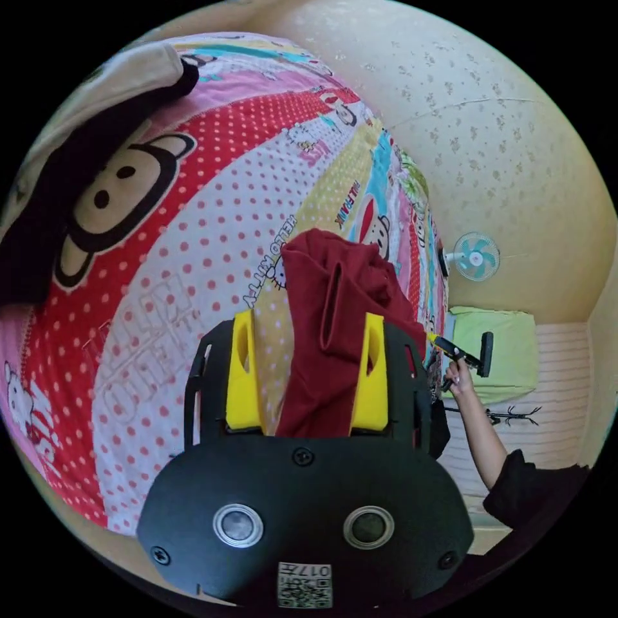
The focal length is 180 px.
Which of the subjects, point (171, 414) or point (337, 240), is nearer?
point (171, 414)

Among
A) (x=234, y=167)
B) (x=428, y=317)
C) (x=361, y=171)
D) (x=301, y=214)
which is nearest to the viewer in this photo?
(x=234, y=167)

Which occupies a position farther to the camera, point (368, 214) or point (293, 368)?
point (368, 214)

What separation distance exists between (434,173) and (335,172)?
107.3 centimetres

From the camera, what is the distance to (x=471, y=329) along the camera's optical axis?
1.54m

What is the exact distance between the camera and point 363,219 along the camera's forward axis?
0.35m

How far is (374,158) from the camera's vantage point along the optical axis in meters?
0.45

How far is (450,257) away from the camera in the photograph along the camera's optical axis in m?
1.12

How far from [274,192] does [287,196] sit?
0.070 feet

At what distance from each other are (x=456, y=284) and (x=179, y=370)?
214.0 centimetres

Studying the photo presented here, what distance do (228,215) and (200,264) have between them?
0.06 meters

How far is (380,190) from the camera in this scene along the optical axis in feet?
1.45

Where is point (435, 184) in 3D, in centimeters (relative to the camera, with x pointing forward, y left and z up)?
(83.5, -80.4, 85.6)

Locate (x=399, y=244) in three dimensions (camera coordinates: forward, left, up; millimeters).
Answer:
(499, -267, 217)

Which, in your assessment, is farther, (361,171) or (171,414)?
(361,171)

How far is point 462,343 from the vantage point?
1.55 m

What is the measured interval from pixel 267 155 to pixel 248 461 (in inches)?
11.84

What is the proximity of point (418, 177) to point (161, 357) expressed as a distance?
1196mm

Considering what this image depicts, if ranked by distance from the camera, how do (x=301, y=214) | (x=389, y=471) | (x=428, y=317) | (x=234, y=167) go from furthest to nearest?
(x=428, y=317) → (x=301, y=214) → (x=234, y=167) → (x=389, y=471)

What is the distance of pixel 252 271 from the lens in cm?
17.8

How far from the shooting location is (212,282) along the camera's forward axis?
5.83 inches

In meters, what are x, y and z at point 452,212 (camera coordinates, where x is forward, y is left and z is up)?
(0.940, -0.997, 0.732)

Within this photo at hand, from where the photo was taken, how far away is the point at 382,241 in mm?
409
